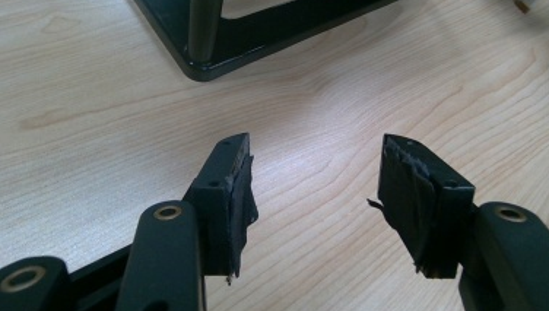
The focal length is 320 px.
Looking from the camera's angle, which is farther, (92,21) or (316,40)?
(316,40)

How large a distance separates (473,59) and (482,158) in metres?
0.107

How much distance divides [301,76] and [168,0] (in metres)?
0.101

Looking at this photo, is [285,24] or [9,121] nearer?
[9,121]

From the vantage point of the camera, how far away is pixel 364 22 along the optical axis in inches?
10.62

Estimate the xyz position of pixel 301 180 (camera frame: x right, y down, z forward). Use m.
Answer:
(0.017, 0.016, 0.199)

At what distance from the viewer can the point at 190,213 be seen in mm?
72

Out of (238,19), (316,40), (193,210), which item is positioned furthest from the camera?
(316,40)

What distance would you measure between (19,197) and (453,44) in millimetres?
347

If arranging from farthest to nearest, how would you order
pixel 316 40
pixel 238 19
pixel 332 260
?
1. pixel 316 40
2. pixel 238 19
3. pixel 332 260

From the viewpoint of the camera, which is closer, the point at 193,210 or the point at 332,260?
the point at 193,210

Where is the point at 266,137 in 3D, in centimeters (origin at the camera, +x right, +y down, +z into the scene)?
(-0.5, -1.1, 20.4)

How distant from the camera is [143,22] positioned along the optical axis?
0.691 ft

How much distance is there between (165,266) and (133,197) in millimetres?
125

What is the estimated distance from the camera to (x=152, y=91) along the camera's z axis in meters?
0.194

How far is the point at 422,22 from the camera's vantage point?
29.2cm

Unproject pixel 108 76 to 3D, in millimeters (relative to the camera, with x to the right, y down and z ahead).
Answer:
(-98, -47, 191)

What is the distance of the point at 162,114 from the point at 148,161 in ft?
0.100

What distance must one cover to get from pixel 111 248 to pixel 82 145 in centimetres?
5.8

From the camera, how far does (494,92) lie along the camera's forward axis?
284mm

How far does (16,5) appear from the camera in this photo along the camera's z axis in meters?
0.192

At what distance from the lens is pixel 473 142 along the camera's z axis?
254 mm

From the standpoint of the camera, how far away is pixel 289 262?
0.179m
